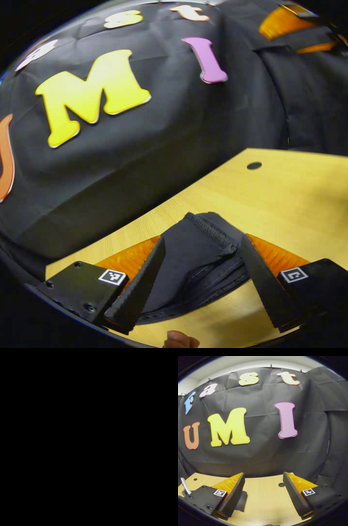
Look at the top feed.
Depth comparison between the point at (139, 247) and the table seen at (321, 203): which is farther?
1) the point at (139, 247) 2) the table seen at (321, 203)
2
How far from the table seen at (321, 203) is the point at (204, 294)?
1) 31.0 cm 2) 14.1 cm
1
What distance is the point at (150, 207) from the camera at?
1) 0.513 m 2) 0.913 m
1
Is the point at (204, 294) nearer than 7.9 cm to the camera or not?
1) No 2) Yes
1
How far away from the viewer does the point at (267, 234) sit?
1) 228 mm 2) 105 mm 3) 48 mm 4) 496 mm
1
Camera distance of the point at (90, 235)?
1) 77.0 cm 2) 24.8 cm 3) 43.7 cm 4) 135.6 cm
3
